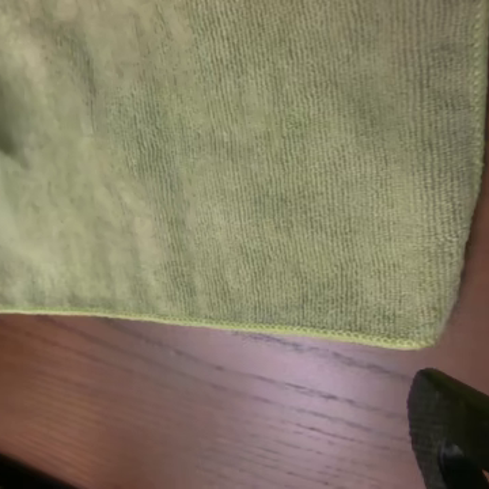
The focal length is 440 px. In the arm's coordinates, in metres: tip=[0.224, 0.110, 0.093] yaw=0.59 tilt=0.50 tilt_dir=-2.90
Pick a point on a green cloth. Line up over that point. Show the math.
Green cloth: pixel (204, 156)
Going straight down, the gripper lands at: (306, 266)
Error right in the picture ≈ -0.048 m
Error up in the picture ≈ 0.044 m
Picture right, in the arm's axes = (cos(yaw), sin(yaw)) = (cos(0.59), sin(0.59)) = (0.831, 0.556)
Picture up, in the arm's axes = (-sin(yaw), cos(yaw)) = (-0.556, 0.831)
Move = error right · picture right + error up · picture up = -0.048 · (0.831, 0.556) + 0.044 · (-0.556, 0.831) = (-0.064, 0.010) m
New position = tip + move = (0.224, 0.110) + (-0.064, 0.010) = (0.160, 0.120) m
Distance to move = √((-0.064)² + 0.010²) = 0.065 m
Lined up before moving (within 0.02 m)? 0.065 ≥ 0.02, so no
